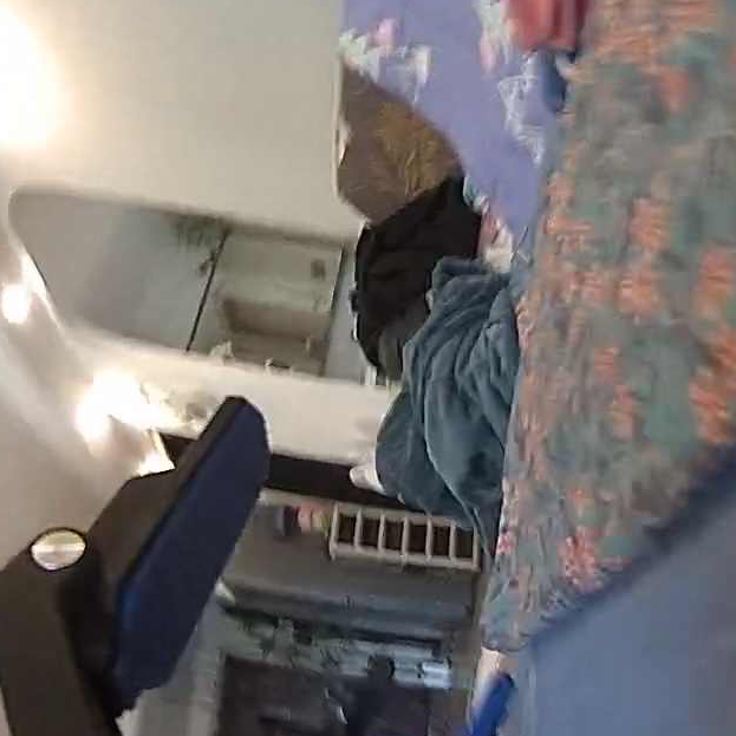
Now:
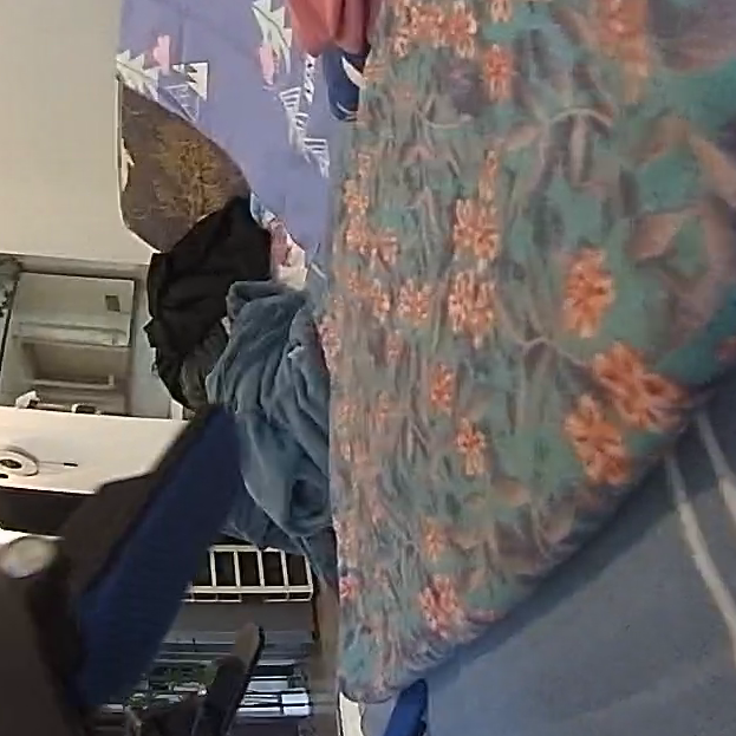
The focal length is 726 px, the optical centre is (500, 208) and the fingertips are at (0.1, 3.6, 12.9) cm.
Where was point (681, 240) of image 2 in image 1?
out of view
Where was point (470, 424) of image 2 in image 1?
[624, 392]
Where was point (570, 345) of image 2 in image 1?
[697, 324]
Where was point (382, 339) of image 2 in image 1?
[566, 318]
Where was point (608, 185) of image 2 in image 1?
out of view
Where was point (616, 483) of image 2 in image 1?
[720, 444]
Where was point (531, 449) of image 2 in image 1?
[663, 414]
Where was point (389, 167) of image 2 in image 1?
[587, 163]
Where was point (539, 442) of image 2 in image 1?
[669, 407]
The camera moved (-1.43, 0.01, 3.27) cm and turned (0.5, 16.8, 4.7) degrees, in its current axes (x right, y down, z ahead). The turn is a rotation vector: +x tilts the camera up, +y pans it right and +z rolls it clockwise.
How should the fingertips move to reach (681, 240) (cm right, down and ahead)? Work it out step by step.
Match in image 1: out of view, so can't triangulate
Depth ≈ 11.1 cm
Right of the camera = (x − centre x) × depth ÷ focal length = (681 − 500) × 11.1 ÷ 726 = 2.8 cm
Down from the camera = (y − centre y) × depth ÷ focal length = (240 − 208) × 11.1 ÷ 726 = 0.5 cm
From the fingertips = (right, down, depth) − fingertips = (2.8, 0.5, 11.1) − (0.1, 3.6, 12.9) = (2.7, -3.1, -1.8) cm
Would the fingertips close on that exact spot? no
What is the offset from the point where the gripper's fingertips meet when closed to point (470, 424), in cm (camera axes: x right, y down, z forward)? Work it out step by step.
Match in image 1: (624, 392)
Lens distortion: too large to triangulate
Depth ≈ 20.5 cm
Right of the camera ≈ -0.9 cm
Down from the camera ≈ 6.3 cm
From the fingertips = (right, down, depth) − fingertips = (-0.9, 6.3, 20.5) − (0.1, 3.6, 12.9) = (-1.0, 2.7, 7.6) cm
Would the fingertips close on that exact spot? no
